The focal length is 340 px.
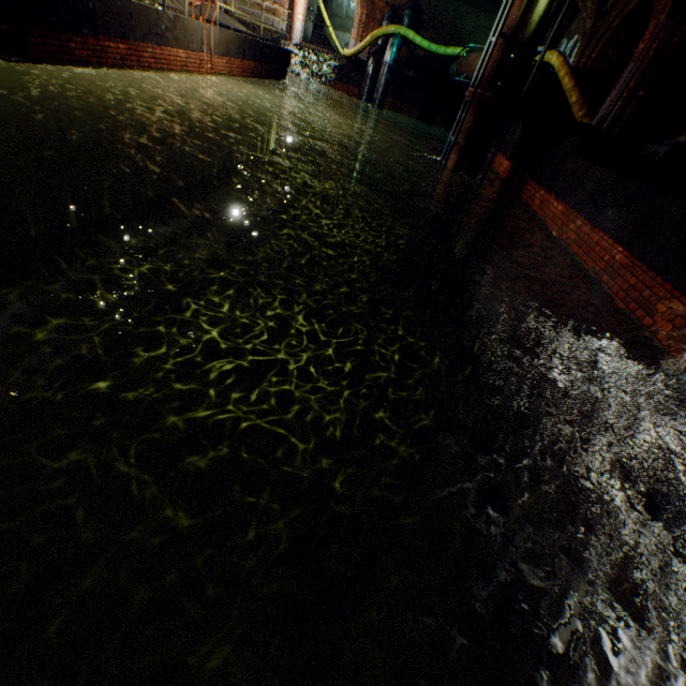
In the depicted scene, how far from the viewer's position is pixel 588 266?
5164 millimetres

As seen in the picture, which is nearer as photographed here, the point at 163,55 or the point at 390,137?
the point at 163,55

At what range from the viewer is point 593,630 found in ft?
11.6

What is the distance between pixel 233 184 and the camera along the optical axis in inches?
546

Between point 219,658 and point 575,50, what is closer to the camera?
point 219,658

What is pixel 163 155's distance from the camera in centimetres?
1005

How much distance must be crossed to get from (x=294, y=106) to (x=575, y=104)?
16.7 m

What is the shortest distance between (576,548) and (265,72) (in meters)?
18.6

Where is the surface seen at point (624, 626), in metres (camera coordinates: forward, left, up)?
(3.26, -2.67, -2.69)

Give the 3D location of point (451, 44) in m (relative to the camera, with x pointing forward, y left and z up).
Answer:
(20.52, -6.51, 17.86)

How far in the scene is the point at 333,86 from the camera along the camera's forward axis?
20891 mm

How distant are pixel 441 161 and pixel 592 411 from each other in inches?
328

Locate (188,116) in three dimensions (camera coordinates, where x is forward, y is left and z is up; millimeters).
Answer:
(10562, 4770, 6981)

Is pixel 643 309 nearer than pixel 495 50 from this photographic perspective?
Yes

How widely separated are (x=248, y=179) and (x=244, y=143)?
161 centimetres

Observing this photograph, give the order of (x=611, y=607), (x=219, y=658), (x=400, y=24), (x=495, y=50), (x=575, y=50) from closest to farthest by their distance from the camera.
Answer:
(x=611, y=607), (x=219, y=658), (x=495, y=50), (x=575, y=50), (x=400, y=24)

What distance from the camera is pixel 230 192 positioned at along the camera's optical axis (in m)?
13.4

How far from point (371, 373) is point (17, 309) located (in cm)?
697

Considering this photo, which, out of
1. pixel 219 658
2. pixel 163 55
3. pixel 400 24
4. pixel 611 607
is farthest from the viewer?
pixel 400 24

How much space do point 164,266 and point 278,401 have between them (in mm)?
5009

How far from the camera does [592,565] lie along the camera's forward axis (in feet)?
11.7

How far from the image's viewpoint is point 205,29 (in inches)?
385

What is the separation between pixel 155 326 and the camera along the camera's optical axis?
7.50 meters
